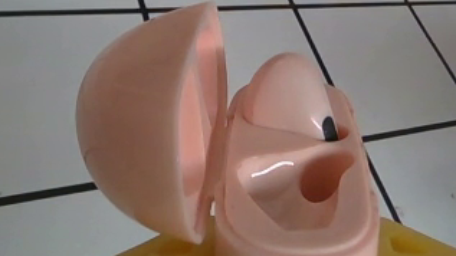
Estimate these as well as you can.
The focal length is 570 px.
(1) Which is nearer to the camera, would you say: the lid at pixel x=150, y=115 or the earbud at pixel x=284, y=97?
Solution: lid
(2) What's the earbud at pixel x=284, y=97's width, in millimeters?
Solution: 12
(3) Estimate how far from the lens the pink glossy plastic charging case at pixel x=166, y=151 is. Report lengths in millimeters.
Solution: 64
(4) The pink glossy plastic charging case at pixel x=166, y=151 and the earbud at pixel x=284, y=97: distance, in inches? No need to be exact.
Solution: 1
